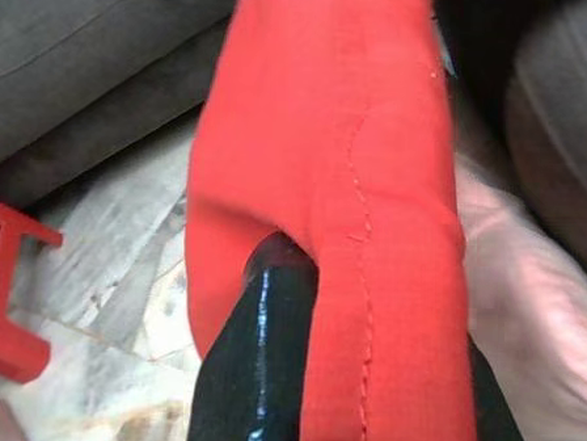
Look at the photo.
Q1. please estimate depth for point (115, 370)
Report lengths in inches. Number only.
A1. 34.8

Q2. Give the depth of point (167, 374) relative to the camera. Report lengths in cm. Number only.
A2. 83.1

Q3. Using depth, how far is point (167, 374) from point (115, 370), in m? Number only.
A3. 0.111

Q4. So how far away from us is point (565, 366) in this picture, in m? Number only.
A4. 0.255

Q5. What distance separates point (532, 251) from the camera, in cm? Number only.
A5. 30.5

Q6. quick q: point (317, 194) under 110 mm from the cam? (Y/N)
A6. Y

